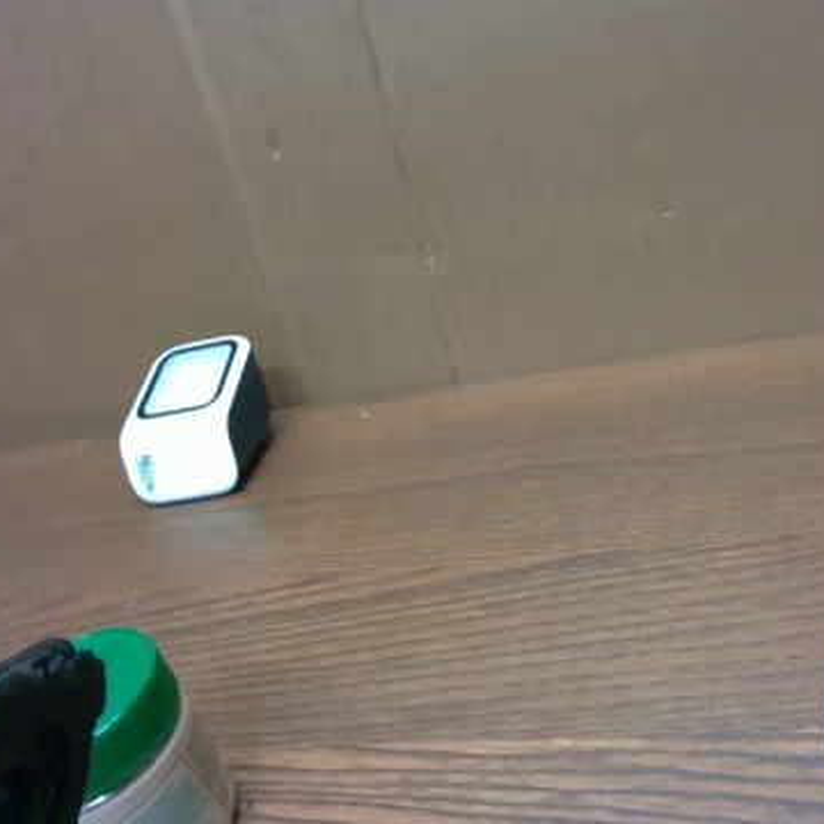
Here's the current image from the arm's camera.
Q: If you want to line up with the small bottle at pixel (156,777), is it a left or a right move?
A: left
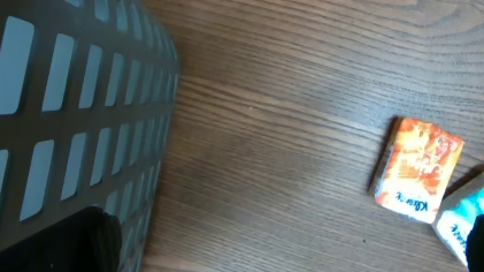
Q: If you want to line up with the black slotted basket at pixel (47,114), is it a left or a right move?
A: left
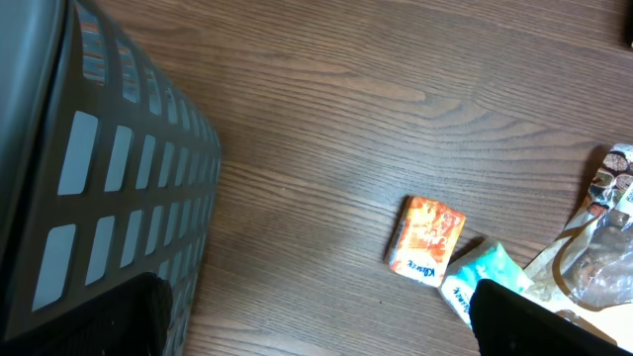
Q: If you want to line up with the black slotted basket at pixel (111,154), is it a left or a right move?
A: left
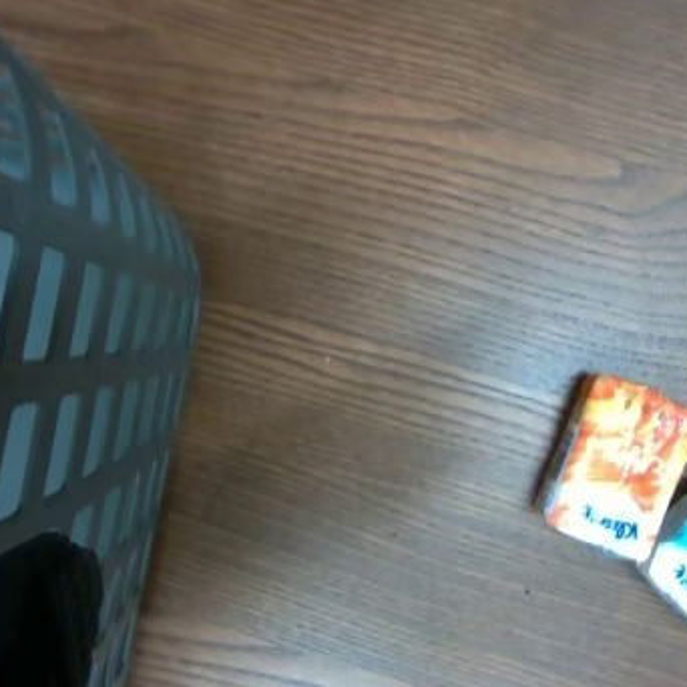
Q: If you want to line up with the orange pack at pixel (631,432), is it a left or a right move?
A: right
